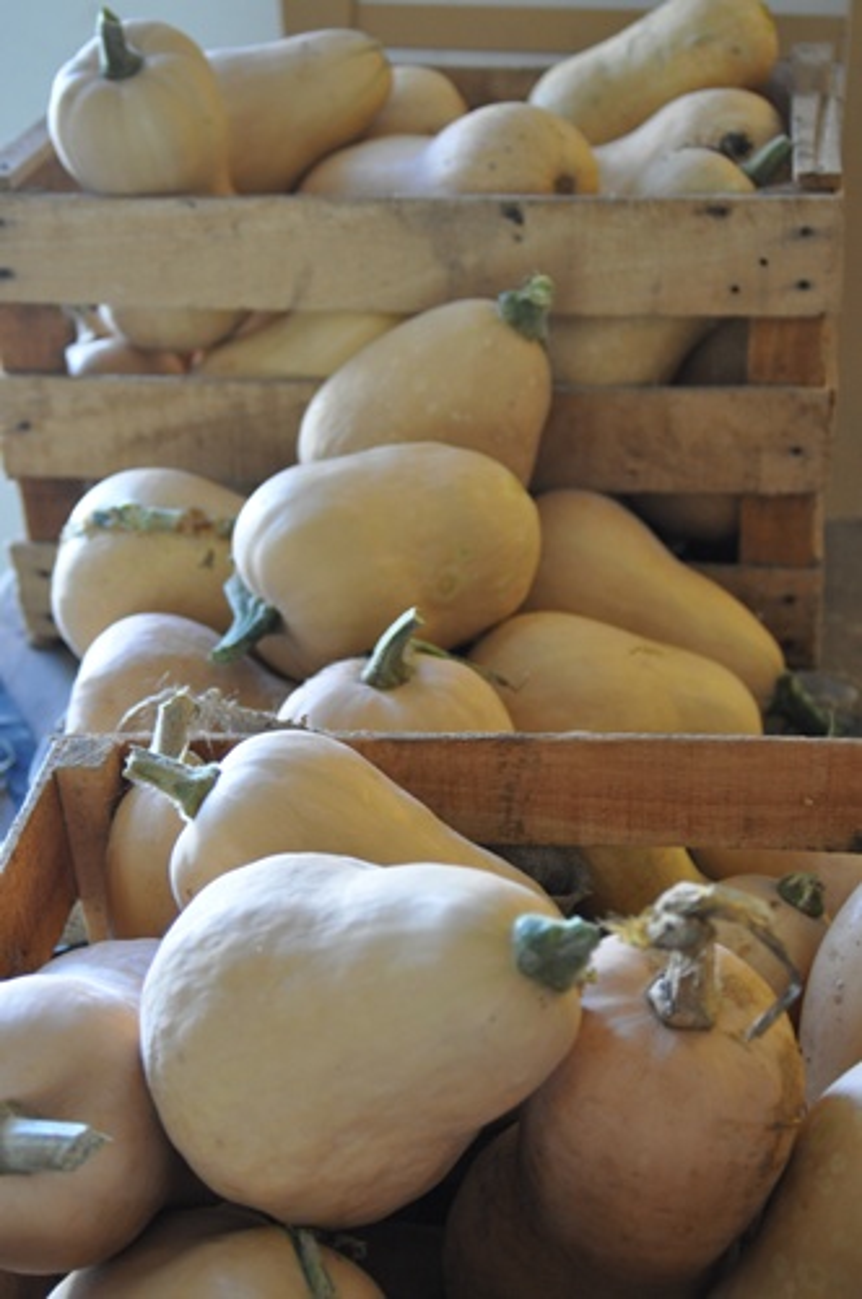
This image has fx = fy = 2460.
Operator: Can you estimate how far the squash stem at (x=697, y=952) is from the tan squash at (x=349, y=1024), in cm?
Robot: 15 cm
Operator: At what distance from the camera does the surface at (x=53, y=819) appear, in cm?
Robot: 126 cm
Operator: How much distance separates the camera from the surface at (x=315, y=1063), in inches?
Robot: 39 in
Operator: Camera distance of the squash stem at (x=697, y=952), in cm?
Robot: 102 cm
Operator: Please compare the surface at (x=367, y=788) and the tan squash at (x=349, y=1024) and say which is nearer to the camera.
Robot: the tan squash at (x=349, y=1024)
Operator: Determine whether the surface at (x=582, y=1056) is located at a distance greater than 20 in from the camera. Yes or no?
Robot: yes
